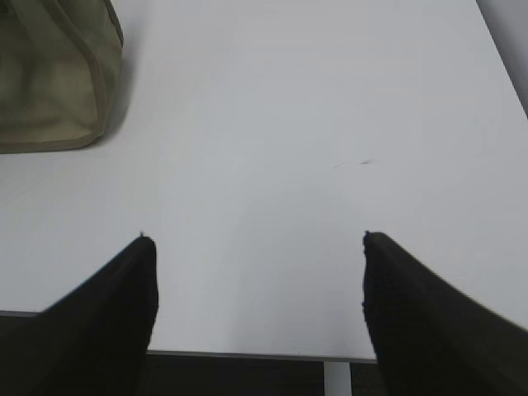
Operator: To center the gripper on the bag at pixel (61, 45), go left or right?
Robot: Left
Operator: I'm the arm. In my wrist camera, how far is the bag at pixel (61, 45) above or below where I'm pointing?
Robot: Up 35 mm
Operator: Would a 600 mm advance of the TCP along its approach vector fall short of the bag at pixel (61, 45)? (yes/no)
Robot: No
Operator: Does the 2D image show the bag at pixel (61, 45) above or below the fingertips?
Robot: Above
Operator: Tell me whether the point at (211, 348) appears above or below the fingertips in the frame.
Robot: Below
